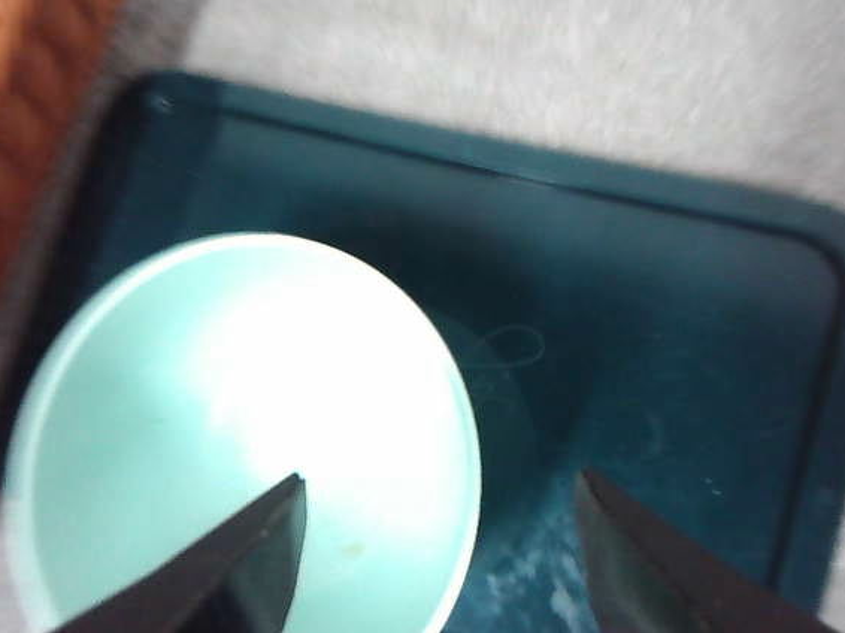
**Is the bowl seen at (232, 469) further left than the gripper is?**
Yes.

**The bowl seen at (232, 469): still ahead of the fingertips after they advance 10 cm in the direction they face?**
No.

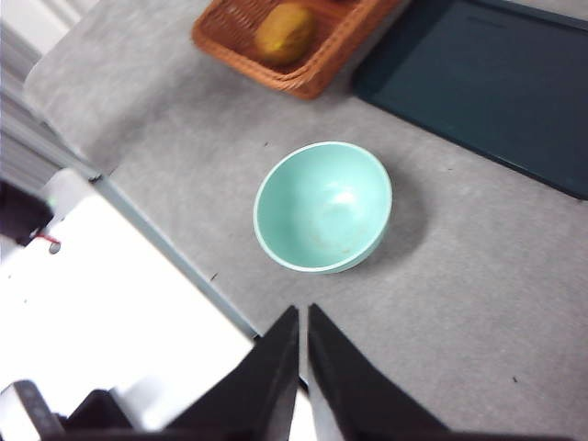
**Is the yellow-brown fruit seen at (283, 30) further left than the gripper is?**
Yes.

**The flat dark tray seen at (487, 83): still ahead of the fingertips after they advance 60 cm in the direction they face?**
No.

